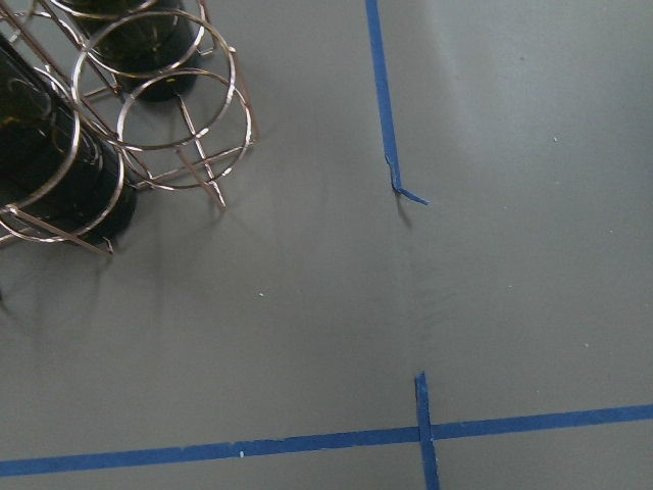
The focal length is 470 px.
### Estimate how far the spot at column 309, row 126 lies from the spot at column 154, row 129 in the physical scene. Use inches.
4.8 inches

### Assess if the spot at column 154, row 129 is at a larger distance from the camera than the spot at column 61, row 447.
yes

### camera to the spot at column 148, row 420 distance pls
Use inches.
12.8 inches

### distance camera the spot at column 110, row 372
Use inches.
13.1 inches

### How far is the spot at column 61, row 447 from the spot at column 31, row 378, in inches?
2.1 inches

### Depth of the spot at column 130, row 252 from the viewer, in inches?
13.9 inches

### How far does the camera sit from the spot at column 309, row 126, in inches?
15.0 inches

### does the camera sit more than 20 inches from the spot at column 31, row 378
no

